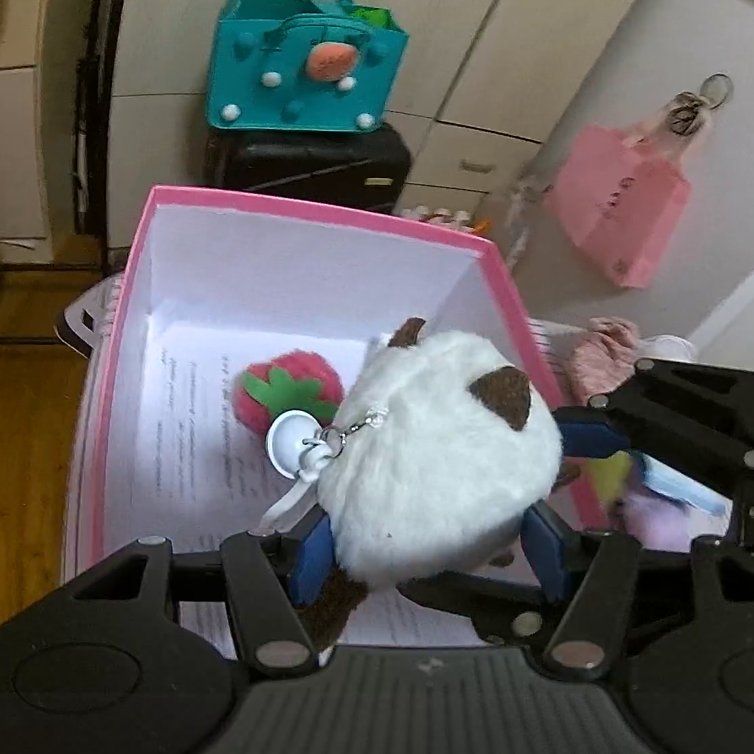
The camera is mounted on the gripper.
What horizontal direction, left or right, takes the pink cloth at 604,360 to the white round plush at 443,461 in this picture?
left
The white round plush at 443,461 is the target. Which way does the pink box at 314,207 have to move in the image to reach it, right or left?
right
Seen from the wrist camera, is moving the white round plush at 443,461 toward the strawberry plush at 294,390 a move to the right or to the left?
left
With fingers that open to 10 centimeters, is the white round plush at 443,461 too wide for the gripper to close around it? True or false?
false
